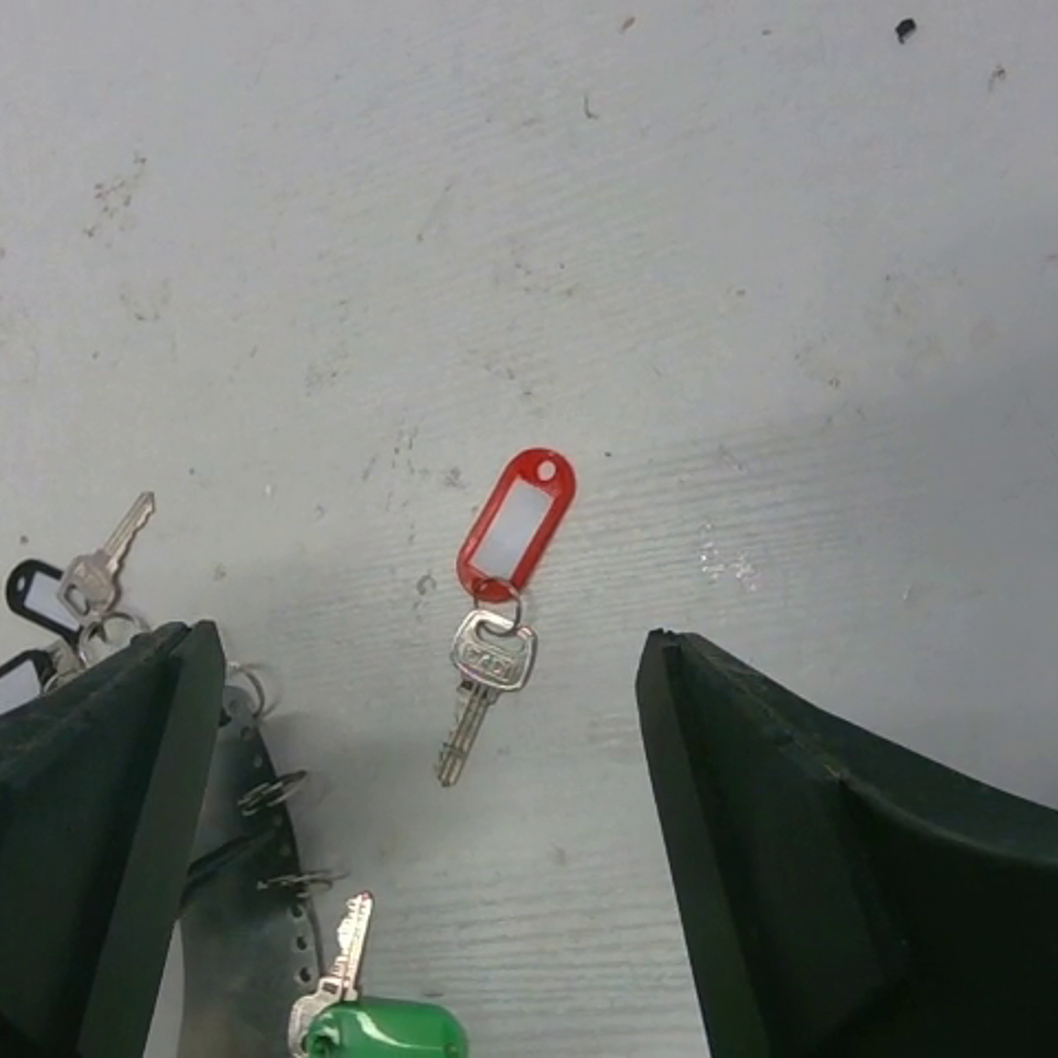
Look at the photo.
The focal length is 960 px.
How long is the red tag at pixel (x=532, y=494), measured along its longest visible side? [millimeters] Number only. 49
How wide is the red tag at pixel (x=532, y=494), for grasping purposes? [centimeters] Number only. 2.2
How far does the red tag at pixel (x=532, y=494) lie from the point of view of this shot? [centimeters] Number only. 28.5
